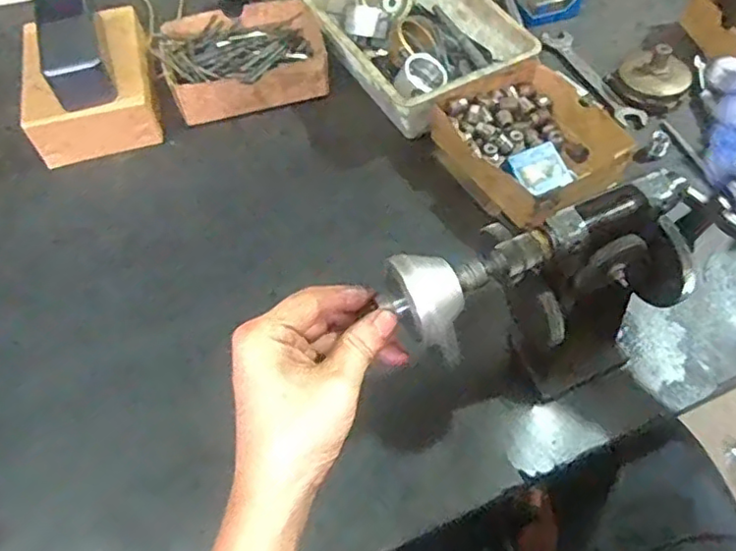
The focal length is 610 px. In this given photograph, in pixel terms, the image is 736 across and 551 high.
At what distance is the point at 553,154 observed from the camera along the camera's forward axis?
1.889 ft

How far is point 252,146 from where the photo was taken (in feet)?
2.15

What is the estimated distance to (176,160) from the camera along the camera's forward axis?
64.8cm

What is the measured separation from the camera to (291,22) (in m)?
0.72

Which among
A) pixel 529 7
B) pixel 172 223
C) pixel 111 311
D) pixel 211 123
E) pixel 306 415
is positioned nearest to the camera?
pixel 306 415

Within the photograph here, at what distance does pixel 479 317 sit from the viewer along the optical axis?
502 millimetres

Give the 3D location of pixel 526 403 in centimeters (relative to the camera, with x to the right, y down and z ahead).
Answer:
(12.3, 9.9, 47.9)

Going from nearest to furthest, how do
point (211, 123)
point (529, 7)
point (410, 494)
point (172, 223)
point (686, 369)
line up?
point (410, 494), point (686, 369), point (172, 223), point (211, 123), point (529, 7)

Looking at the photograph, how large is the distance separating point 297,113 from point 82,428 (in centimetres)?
37.5

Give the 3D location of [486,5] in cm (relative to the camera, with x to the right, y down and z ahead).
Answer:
(13.2, -30.0, 66.3)

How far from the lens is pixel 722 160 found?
392 millimetres

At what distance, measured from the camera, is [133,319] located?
1.793ft

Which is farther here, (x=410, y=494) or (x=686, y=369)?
(x=686, y=369)

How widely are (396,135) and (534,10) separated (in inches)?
10.07

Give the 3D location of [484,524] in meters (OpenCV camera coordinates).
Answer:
(0.111, 0.236, 0.591)

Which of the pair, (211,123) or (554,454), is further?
(211,123)

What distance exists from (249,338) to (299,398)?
3.9cm

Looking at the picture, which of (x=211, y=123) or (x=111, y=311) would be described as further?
(x=211, y=123)

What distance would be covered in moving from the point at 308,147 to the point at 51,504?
0.39m

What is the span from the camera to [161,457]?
48.2 cm

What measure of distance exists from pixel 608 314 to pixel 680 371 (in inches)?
2.79

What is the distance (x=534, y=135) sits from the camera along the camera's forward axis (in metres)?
0.62

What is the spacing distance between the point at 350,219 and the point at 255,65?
23.9 centimetres
